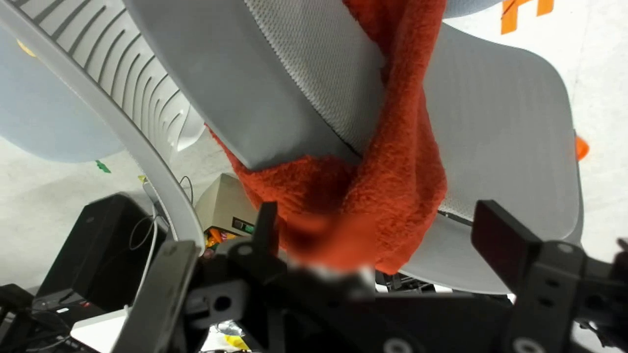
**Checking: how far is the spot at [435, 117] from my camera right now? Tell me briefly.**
It's 30.3 cm away.

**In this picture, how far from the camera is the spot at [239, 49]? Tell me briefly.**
It's 16.7 cm away.

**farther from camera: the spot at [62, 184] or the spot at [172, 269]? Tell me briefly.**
That's the spot at [62, 184].

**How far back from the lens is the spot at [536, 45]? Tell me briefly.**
Estimated at 117.2 cm.

